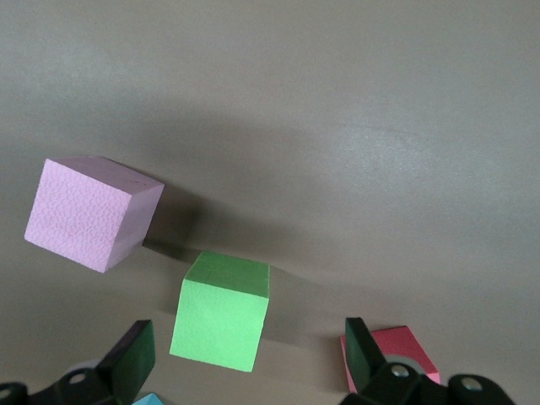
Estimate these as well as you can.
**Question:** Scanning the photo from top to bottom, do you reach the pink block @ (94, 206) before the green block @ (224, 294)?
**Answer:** yes

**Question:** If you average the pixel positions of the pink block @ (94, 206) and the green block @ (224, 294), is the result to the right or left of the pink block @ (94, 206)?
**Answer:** right

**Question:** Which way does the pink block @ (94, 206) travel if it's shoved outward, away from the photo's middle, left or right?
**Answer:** left

